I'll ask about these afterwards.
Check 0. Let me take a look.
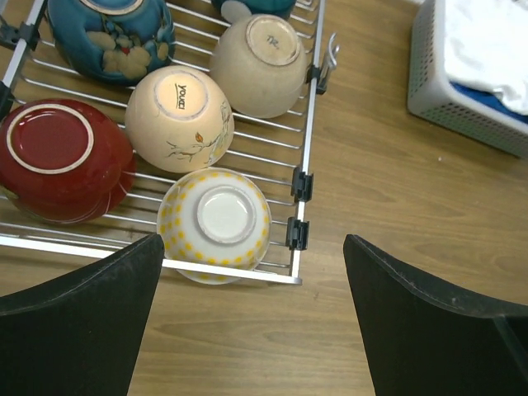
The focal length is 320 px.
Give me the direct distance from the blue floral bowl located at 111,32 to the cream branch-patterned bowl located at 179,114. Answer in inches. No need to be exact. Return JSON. {"estimate_in": 4}
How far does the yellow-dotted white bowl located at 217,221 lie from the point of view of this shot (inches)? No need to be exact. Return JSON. {"estimate_in": 11}
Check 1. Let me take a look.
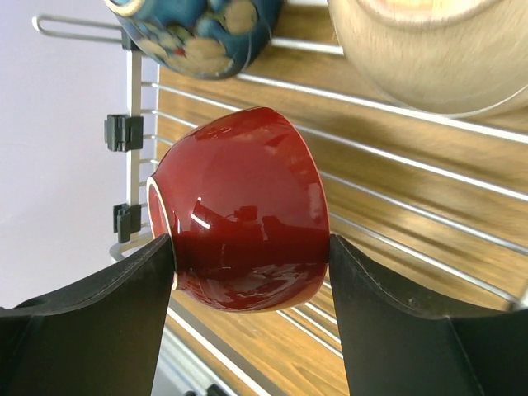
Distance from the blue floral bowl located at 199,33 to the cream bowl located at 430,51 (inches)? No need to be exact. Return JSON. {"estimate_in": 5}
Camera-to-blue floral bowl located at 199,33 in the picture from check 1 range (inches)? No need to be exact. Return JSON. {"estimate_in": 7}
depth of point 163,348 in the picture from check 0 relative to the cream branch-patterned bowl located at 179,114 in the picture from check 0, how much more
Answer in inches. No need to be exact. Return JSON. {"estimate_in": 2}
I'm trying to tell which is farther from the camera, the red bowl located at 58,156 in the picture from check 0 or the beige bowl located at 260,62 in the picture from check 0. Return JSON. {"estimate": "beige bowl"}
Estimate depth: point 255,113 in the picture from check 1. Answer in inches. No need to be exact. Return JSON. {"estimate_in": 6}
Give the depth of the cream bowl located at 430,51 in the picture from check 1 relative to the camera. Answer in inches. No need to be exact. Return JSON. {"estimate_in": 4}
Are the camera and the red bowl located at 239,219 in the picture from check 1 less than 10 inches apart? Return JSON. {"estimate": true}
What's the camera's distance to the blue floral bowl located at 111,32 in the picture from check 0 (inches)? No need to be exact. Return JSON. {"estimate_in": 12}
